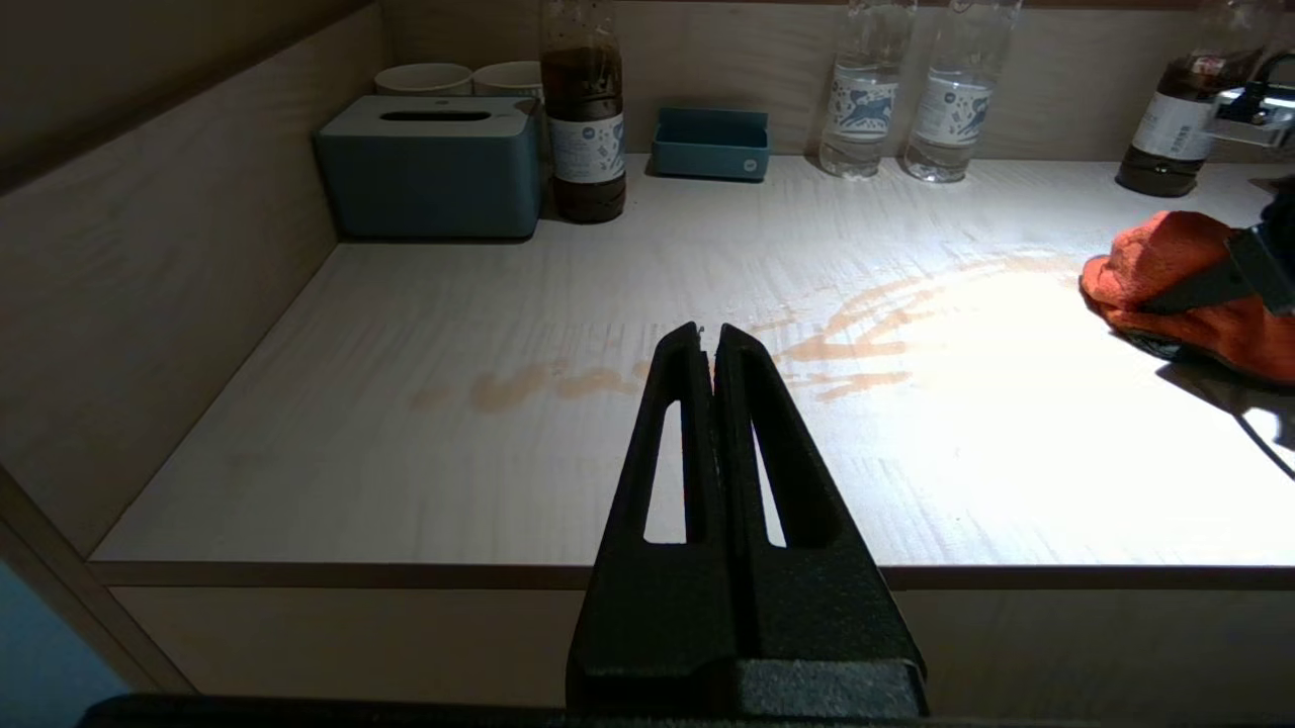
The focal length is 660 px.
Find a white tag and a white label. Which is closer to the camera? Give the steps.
White tag: pixel (955, 102), depth: about 58.7 cm
White label: pixel (587, 140), depth: about 49.8 cm
Compare the depths: 49.8 < 58.7
Closer: white label
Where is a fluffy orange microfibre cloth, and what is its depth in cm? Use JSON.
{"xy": [1161, 251], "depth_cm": 40.6}
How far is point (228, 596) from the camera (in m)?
0.304
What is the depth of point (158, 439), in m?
0.330
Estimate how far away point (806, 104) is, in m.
0.640
